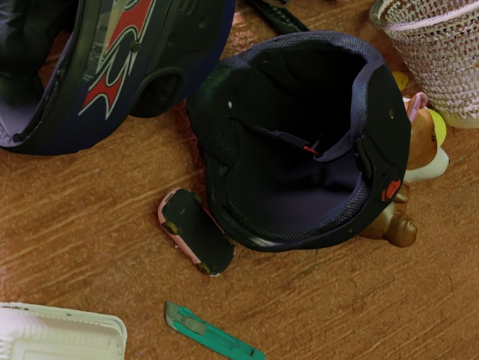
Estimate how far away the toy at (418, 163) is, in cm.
101.8
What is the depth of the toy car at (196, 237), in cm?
93.4
